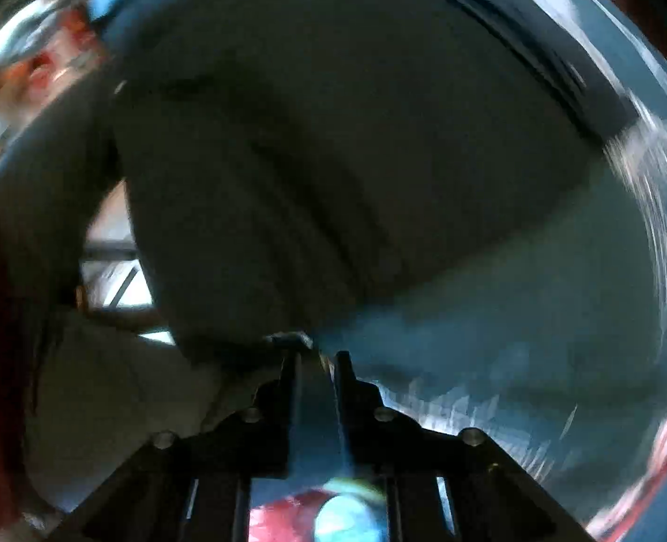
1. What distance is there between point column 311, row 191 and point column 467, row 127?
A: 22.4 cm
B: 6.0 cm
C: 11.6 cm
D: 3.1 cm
C
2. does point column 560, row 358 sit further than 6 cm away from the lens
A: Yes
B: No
A
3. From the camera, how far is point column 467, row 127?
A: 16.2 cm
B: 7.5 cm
A
